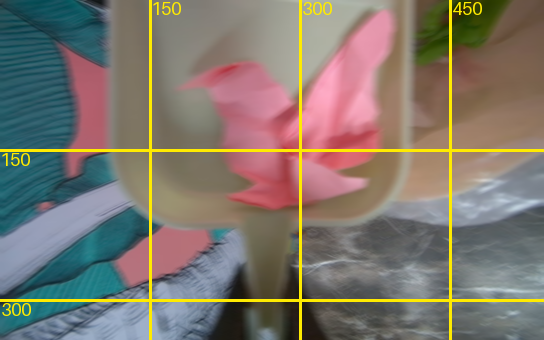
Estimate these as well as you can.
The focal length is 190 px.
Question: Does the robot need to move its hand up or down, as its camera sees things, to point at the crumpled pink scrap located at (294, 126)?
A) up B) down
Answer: A)

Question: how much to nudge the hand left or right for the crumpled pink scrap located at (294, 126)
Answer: Right by 15 mm

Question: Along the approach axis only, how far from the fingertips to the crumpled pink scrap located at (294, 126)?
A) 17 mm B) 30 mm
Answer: B)

